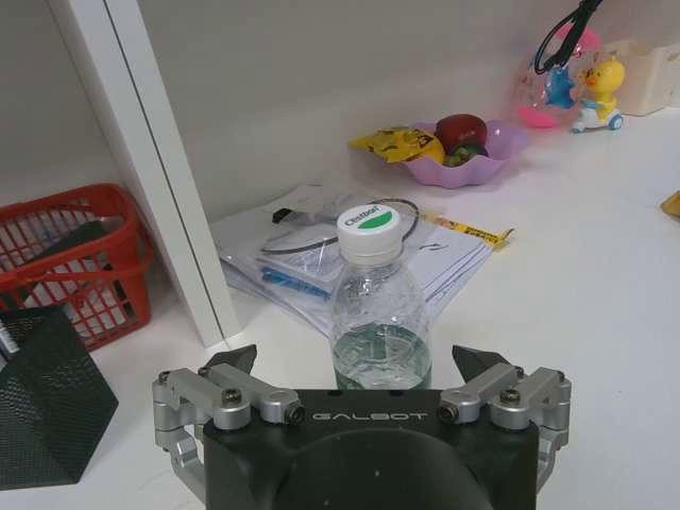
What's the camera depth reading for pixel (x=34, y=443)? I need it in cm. 26.1 cm
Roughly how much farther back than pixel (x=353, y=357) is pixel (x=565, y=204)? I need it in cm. 32.6 cm
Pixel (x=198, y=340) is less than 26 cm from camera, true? no
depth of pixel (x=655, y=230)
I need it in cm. 47.1 cm
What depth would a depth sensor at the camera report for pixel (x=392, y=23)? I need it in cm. 61.7 cm
